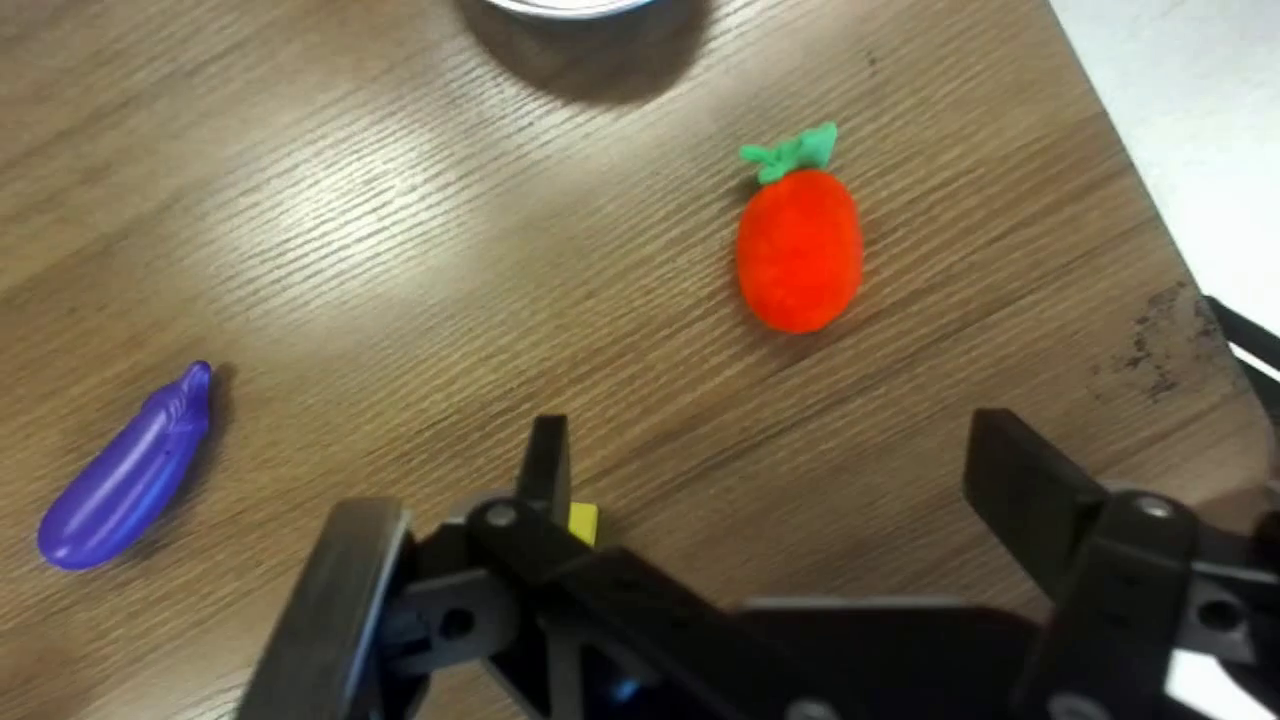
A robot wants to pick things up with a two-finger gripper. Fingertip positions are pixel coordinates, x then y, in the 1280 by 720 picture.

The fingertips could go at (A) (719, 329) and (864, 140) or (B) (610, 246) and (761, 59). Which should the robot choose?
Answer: A

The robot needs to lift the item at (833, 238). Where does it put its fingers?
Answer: [[704, 238], [873, 228]]

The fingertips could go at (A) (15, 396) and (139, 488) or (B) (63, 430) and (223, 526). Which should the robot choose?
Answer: B

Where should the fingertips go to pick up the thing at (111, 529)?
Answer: [[110, 418], [212, 502]]

